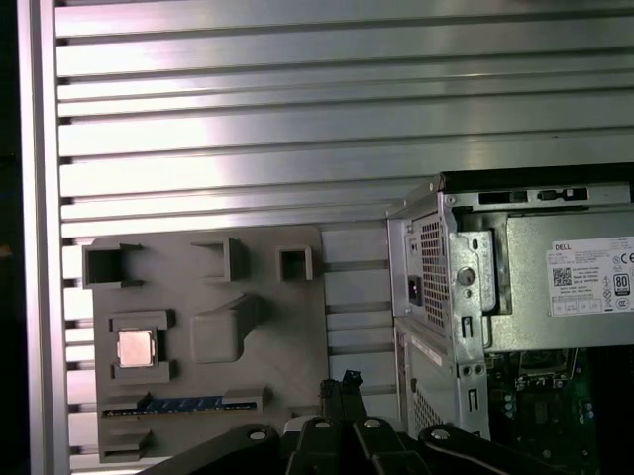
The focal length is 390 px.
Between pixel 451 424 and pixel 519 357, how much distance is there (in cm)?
17.5

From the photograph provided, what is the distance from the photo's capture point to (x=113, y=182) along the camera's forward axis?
0.383 metres

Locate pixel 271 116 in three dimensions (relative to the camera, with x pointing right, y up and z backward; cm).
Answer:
(-4.3, 12.5, -38.5)

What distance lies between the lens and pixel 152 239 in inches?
14.79

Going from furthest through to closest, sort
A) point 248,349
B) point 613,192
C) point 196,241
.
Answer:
point 248,349 > point 196,241 > point 613,192

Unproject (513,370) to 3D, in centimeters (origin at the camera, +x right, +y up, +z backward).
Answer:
(18.1, -11.7, -35.6)

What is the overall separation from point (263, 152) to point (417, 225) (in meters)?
0.166

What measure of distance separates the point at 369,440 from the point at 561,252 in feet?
0.588

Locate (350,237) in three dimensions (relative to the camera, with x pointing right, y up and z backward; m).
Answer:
(0.033, 0.005, -0.380)

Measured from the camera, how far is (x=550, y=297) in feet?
0.722

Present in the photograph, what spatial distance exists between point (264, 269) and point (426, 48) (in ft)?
0.887

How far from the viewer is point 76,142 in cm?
38.5

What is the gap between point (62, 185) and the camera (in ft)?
1.258

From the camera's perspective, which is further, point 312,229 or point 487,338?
point 312,229

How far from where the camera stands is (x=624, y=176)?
0.212 m

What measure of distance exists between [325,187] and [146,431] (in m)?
0.286

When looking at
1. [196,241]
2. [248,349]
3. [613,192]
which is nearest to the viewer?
[613,192]

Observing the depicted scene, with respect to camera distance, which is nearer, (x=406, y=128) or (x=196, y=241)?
(x=196, y=241)

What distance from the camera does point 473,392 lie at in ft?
0.671

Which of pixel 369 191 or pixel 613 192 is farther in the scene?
pixel 369 191

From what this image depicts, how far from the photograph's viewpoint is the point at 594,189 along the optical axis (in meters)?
0.213

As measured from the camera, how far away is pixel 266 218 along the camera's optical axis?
381 mm

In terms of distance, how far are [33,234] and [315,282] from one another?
0.280 metres
